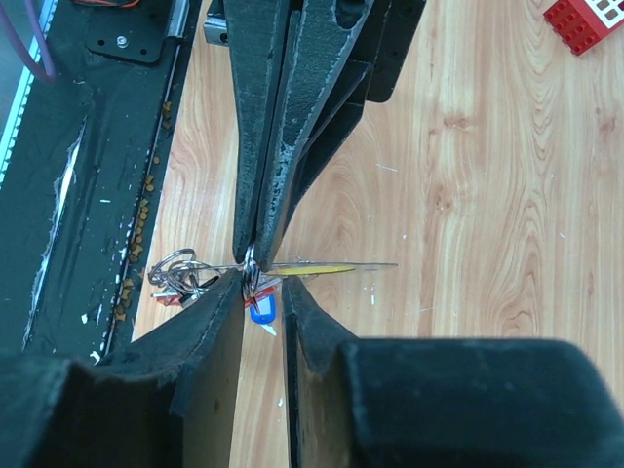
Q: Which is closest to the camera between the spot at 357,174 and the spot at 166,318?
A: spot at 166,318
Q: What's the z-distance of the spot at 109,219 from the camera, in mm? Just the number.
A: 363
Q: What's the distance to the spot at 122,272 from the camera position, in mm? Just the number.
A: 359
